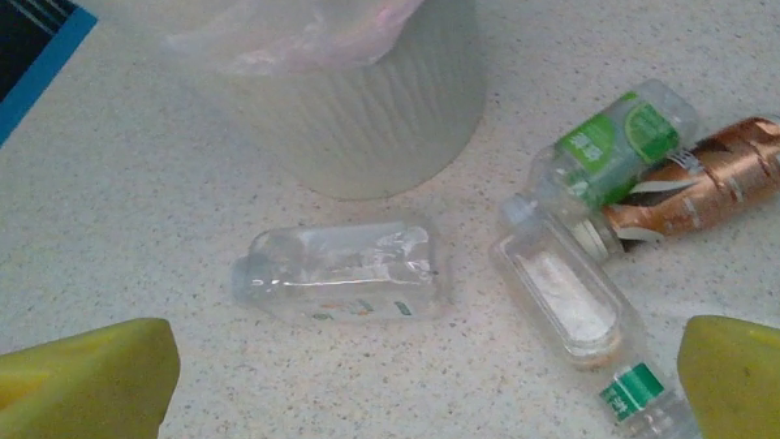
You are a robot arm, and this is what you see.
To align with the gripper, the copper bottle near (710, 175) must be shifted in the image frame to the left.
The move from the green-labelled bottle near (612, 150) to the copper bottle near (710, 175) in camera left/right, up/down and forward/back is 2.2 inches to the right, 0.7 inches down and 1.1 inches back.
